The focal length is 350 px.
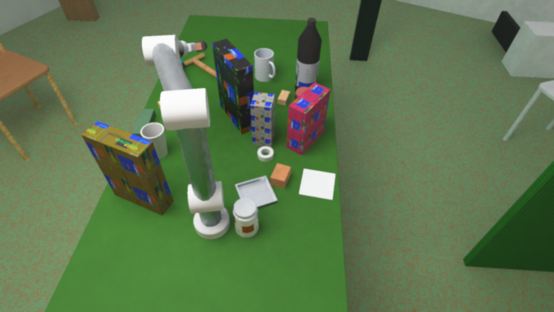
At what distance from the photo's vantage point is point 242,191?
1.112 m

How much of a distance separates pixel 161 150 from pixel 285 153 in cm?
42.6

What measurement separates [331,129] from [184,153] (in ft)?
2.252

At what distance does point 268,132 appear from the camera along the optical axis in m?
1.192

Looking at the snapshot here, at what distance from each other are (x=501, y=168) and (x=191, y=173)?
2.176m

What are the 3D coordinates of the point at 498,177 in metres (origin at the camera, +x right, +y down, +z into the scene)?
(1.393, 0.138, 2.191)

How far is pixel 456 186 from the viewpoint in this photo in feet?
7.029

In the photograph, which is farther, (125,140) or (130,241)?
(130,241)

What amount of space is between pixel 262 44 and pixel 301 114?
0.756 metres

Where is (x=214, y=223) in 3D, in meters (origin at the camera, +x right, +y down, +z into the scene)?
(-0.177, 0.191, 0.982)

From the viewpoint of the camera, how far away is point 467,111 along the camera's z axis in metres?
2.613

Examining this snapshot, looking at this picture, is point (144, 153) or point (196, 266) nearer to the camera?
point (144, 153)

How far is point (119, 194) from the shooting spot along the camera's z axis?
1.080 m

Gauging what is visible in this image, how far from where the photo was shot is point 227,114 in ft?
4.443

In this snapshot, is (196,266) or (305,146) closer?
(196,266)

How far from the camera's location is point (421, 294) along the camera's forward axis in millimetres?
1693

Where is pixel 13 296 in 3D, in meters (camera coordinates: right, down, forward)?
(-1.253, 0.668, 1.655)

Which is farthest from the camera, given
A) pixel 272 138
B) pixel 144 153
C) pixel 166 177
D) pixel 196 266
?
pixel 272 138

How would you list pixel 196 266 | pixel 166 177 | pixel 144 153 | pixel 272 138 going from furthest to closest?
1. pixel 272 138
2. pixel 166 177
3. pixel 196 266
4. pixel 144 153

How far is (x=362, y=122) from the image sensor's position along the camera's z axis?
2.516 m

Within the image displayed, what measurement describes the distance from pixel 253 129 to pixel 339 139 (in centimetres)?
130.9

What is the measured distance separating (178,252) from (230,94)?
21.91 inches

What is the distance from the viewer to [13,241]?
1.845 metres
